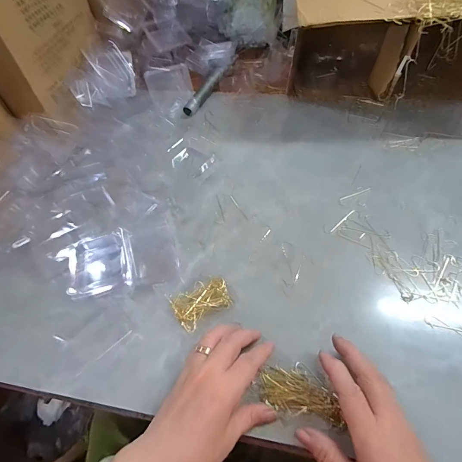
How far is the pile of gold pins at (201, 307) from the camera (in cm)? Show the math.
Edges: (175, 318), (227, 287)
Real span ≈ 7.3 cm
Span in the image = sqrt((227 - 175)^2 + (318 - 287)^2) = 61 px
Focal length ≈ 320 px
Distance = focal length * real span / span in the image = 320 * 7.3 / 61 = 38.3 cm
